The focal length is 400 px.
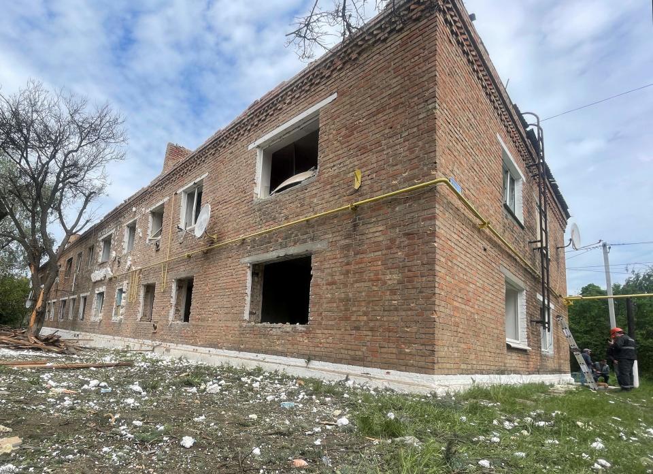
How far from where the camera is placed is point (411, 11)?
6.37m

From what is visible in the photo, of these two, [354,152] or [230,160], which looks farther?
[230,160]

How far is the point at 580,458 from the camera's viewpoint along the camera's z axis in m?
3.12

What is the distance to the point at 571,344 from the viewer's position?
10180 mm

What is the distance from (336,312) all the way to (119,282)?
12.3m

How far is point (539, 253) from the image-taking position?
10.9 metres

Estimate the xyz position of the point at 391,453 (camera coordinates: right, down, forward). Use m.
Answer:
(0.48, 1.59, 2.93)

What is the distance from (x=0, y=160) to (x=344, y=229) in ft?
75.4

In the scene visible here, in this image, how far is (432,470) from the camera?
266 centimetres

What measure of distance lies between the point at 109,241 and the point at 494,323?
695 inches

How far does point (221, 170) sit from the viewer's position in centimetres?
1038

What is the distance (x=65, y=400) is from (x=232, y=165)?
6552 millimetres

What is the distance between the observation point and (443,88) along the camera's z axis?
6078 millimetres

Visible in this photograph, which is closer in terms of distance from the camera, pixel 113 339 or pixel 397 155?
pixel 397 155

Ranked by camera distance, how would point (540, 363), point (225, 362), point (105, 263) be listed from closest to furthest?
point (225, 362)
point (540, 363)
point (105, 263)

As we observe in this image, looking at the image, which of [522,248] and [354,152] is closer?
[354,152]

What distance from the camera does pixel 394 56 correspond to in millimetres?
6492

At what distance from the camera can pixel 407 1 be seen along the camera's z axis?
6.32 m

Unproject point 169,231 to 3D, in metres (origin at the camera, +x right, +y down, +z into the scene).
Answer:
(-4.85, -0.18, 12.34)

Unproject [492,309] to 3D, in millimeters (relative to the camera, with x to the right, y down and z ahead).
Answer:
(2953, 1286, 7113)

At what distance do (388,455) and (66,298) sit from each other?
82.5ft

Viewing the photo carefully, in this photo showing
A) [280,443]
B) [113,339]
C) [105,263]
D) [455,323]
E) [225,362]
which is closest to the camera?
[280,443]

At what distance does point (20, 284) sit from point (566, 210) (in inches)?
1524
